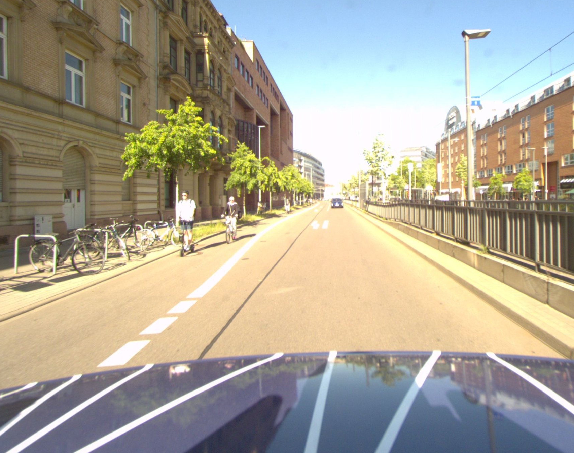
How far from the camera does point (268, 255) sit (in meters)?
9.77

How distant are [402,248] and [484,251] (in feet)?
13.6

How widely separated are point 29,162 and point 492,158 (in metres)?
73.4

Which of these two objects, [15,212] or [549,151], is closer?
[15,212]

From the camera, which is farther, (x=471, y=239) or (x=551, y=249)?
(x=471, y=239)

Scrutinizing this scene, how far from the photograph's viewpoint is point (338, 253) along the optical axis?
9.35m

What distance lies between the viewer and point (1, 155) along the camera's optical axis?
36.4 feet

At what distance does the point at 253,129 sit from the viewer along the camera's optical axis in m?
33.4

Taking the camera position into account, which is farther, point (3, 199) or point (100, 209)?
point (100, 209)

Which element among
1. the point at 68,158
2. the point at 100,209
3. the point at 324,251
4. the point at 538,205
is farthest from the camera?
the point at 538,205

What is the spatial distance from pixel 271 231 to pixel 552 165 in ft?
172

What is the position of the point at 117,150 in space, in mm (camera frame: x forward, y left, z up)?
(15505, 7724, 3633)

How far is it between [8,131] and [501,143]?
235ft

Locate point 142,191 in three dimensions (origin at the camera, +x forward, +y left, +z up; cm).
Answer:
(1748, 740, 195)

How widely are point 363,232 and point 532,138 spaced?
173 feet

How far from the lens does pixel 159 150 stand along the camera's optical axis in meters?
13.8

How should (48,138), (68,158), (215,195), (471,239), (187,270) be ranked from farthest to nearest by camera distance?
(215,195), (68,158), (48,138), (187,270), (471,239)

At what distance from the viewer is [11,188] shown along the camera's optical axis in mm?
11262

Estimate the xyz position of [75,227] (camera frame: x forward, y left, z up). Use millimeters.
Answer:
(14203, 8470, 31)

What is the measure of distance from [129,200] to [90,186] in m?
2.75

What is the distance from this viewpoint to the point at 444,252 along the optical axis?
6.85 meters

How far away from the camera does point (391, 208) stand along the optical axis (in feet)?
46.7

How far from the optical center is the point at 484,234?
509 cm
